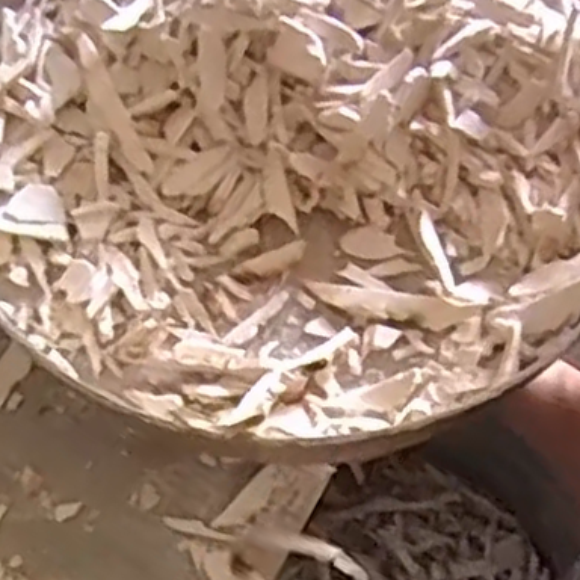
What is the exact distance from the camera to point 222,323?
0.40 meters

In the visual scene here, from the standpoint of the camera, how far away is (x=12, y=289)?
0.41m

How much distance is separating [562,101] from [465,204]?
56 millimetres

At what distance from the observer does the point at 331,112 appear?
39.9cm

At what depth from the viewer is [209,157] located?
0.42 metres

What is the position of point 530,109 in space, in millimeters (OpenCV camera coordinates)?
(96, -72, 398)

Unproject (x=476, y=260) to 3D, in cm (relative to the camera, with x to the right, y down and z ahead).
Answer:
(7.5, -1.2, 40.0)

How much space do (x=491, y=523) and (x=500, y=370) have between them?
1.401ft

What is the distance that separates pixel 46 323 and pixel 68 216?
4.8 centimetres

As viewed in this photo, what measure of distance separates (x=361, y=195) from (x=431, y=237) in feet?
0.11

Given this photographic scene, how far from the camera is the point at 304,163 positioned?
1.327ft

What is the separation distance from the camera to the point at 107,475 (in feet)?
1.31

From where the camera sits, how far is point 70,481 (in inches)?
15.72

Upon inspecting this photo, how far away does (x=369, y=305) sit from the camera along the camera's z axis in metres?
0.40

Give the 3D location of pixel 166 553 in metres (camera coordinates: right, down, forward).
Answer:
(-0.048, 0.102, 0.383)

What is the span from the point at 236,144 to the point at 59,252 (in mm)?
87

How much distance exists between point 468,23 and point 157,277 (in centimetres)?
16.2

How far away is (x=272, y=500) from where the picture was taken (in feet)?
1.28
